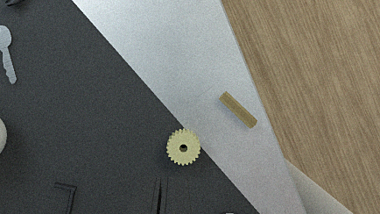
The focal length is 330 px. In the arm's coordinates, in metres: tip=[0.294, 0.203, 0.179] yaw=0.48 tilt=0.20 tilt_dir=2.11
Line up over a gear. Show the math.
Gear: at (181, 152)
Where the gripper would land: (175, 139)
Gap right in the image ≈ 0.005 m
Gap up in the image ≈ -0.010 m
Image right, in the arm's axes = (cos(yaw), sin(yaw)) = (cos(0.48), sin(0.48)) = (0.887, 0.462)
Image up, in the arm's axes = (-sin(yaw), cos(yaw)) = (-0.462, 0.887)
Move = gap right × image right + gap up × image up = 0.005 × (0.887, 0.462) + (-0.010) × (-0.462, 0.887) = (0.009, -0.007) m
Goal = tip + move = (0.294, 0.203) + (0.009, -0.007) = (0.303, 0.196) m
Distance to move = √(0.009² + (-0.007)²) = 0.011 m
Lined up before the move (within 0.02 m)? 0.011 < 0.02, so yes
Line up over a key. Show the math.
Key: at (4, 45)
Where the gripper would land: (175, 139)
Gap right in the image ≈ -0.148 m
Gap up in the image ≈ 0.083 m
Image right, in the arm's axes = (cos(yaw), sin(yaw)) = (cos(0.48), sin(0.48)) = (0.887, 0.462)
Image up, in the arm's axes = (-sin(yaw), cos(yaw)) = (-0.462, 0.887)
Move = gap right × image right + gap up × image up = -0.148 × (0.887, 0.462) + 0.083 × (-0.462, 0.887) = (-0.170, 0.005) m
Goal = tip + move = (0.294, 0.203) + (-0.170, 0.005) = (0.124, 0.208) m
Distance to move = √((-0.170)² + 0.005²) = 0.170 m
Lined up before the move (within 0.02 m)? 0.170 ≥ 0.02, so no
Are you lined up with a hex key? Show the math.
Hex key: at (68, 209)
Where the gripper would land: (175, 139)
Gap right in the image ≈ -0.094 m
Gap up in the image ≈ -0.061 m
Image right, in the arm's axes = (cos(yaw), sin(yaw)) = (cos(0.48), sin(0.48)) = (0.887, 0.462)
Image up, in the arm's axes = (-sin(yaw), cos(yaw)) = (-0.462, 0.887)
Move = gap right × image right + gap up × image up = -0.094 × (0.887, 0.462) + (-0.061) × (-0.462, 0.887) = (-0.055, -0.098) m
Goal = tip + move = (0.294, 0.203) + (-0.055, -0.098) = (0.239, 0.105) m
Distance to move = √((-0.055)² + (-0.098)²) = 0.112 m
Lined up (within 0.02 m)? 0.112 ≥ 0.02, so no
